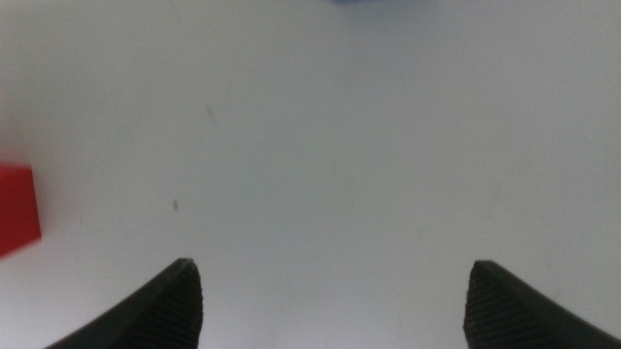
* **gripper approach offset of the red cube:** 152 mm
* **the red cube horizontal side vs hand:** left
